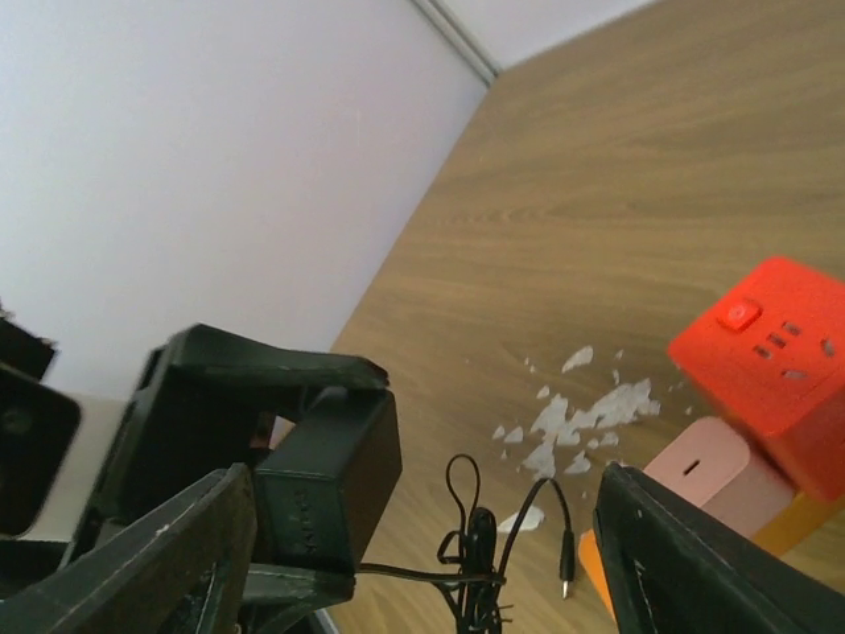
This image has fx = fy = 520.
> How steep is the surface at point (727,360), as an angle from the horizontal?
2 deg
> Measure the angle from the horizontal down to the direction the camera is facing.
28 deg
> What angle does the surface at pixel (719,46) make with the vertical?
90 deg
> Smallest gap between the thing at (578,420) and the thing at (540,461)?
1.9 centimetres
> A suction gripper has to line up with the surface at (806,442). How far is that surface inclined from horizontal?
89 deg
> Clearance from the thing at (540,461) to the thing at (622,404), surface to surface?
3.6 centimetres
